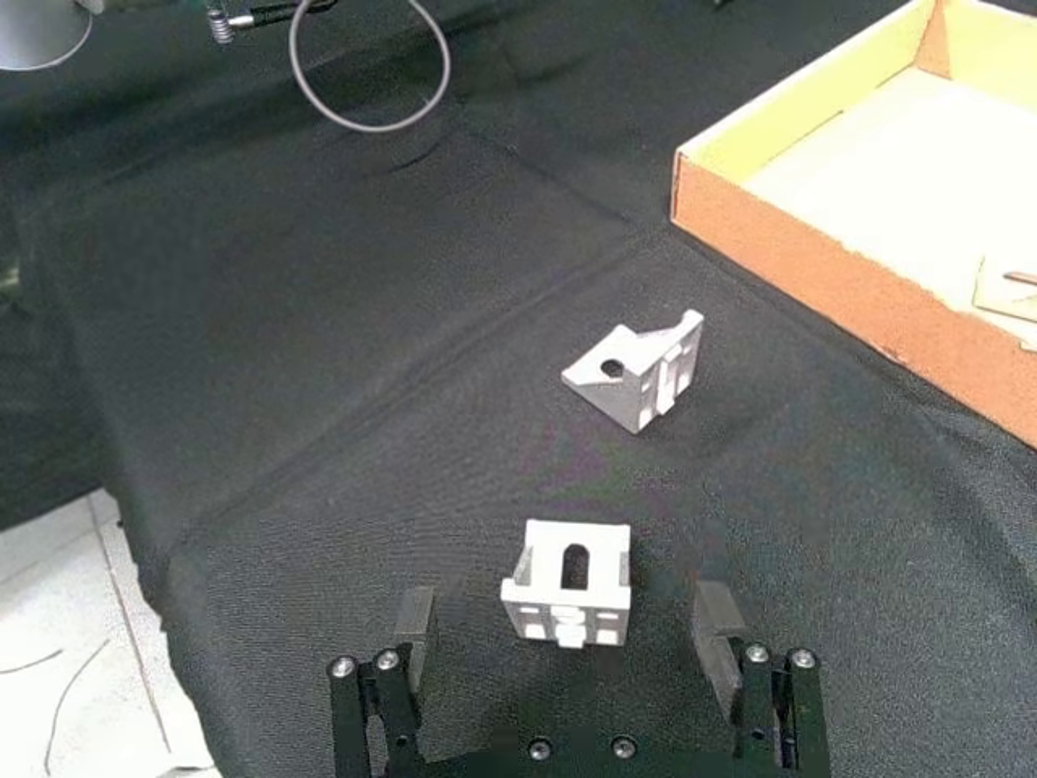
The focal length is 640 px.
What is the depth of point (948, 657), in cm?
18.9
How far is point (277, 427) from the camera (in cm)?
26.5
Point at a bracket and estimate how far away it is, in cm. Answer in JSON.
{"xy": [632, 376], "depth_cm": 21.4}
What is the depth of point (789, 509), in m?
0.221
